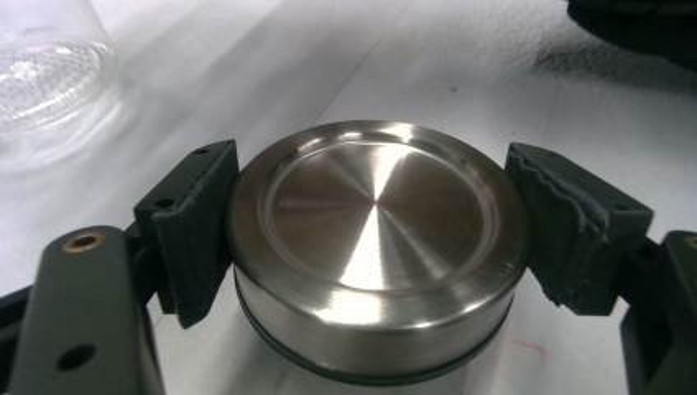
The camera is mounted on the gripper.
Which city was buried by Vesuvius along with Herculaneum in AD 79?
Pompeii
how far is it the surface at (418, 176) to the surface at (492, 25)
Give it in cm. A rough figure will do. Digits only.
15
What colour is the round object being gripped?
The round object is silver.
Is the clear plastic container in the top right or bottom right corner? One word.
Left
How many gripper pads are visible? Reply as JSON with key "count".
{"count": 2}
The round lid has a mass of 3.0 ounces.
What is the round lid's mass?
The round lid has a mass of 3.0 ounces.
